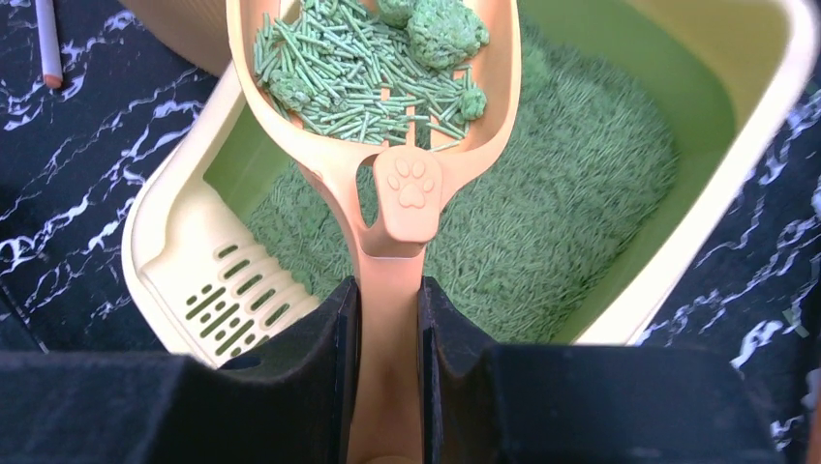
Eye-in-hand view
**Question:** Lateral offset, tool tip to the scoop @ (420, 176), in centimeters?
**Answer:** right: 1.0

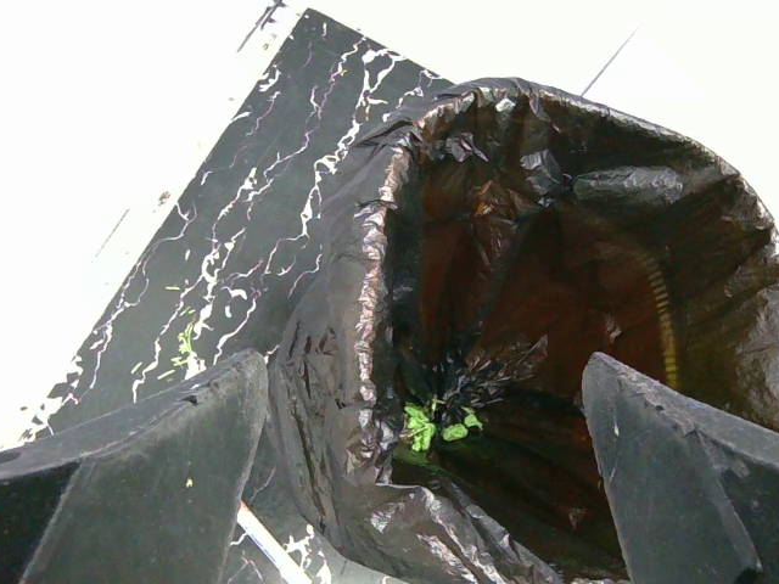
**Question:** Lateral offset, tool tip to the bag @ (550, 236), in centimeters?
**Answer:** right: 9.1

